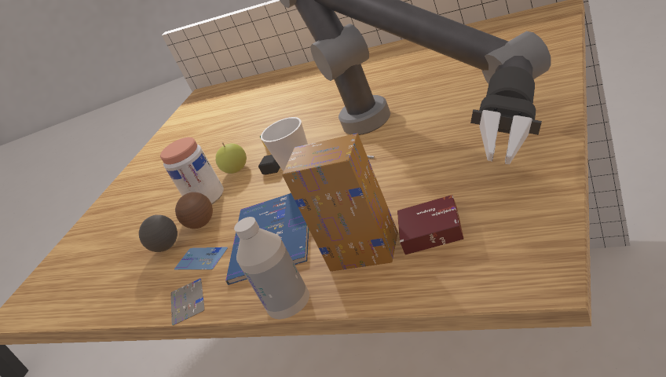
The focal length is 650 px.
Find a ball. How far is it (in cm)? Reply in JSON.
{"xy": [193, 210], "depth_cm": 114.9}
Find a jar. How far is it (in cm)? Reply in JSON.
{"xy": [191, 169], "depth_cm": 119.8}
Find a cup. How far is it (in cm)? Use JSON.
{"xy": [284, 144], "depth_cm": 115.2}
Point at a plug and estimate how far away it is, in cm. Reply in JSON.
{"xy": [268, 165], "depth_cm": 124.7}
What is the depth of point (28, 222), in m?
3.409
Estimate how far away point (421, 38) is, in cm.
109.9
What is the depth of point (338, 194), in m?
0.857
